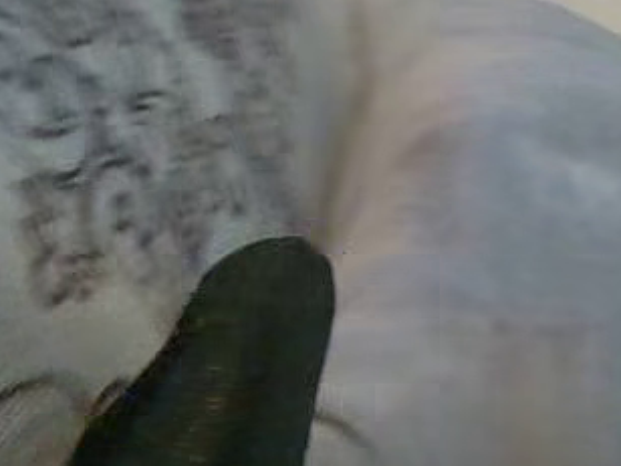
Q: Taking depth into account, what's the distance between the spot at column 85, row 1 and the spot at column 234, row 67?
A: 7.9 cm
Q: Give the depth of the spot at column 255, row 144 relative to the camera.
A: 24.8 cm
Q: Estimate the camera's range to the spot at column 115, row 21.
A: 18.8 cm
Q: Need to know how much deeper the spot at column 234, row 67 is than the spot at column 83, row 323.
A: 11.7 cm
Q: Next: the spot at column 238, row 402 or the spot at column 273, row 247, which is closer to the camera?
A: the spot at column 238, row 402
